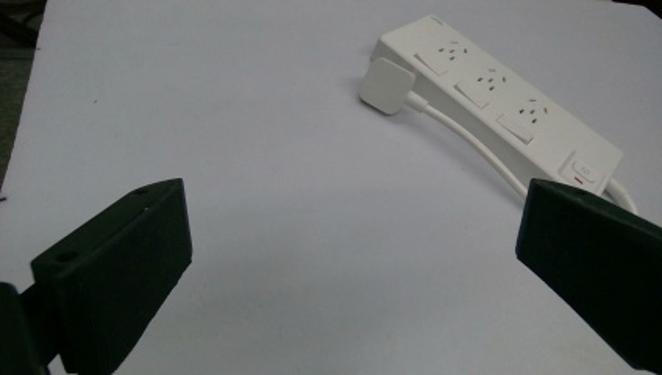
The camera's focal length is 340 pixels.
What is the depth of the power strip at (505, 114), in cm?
27.4
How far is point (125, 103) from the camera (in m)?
0.232
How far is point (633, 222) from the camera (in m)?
0.067
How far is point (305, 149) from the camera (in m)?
0.244
